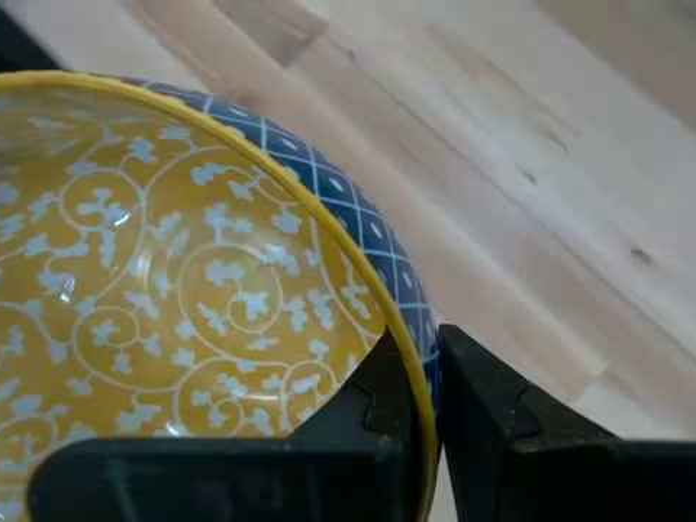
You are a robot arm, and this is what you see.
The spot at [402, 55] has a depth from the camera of 29 cm.
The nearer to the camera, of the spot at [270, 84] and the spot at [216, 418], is the spot at [216, 418].
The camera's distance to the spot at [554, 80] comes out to 27 cm.
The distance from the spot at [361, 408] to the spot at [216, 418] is 9 cm.
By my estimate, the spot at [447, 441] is 9 cm from the camera.
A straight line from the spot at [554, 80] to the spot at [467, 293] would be 14 cm long.
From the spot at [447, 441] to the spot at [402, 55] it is 26 cm.
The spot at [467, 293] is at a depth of 27 cm.
